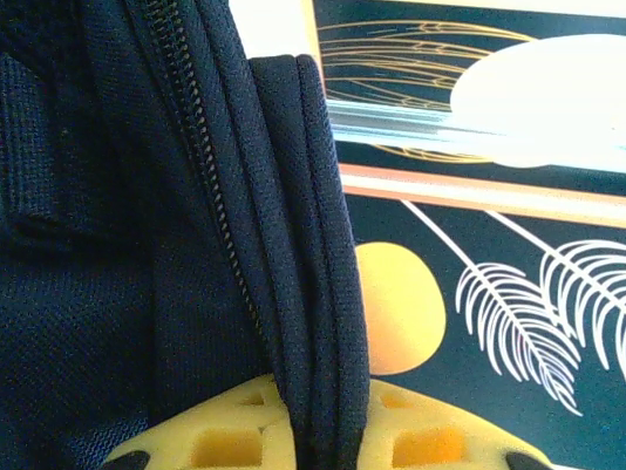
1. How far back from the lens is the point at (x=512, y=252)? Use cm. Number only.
62.2
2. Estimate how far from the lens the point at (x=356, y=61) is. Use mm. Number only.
540
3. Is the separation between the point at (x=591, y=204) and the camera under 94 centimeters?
yes
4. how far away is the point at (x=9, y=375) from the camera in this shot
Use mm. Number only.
100
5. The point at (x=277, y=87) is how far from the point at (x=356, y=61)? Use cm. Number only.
49.4
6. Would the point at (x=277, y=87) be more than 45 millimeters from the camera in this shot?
yes
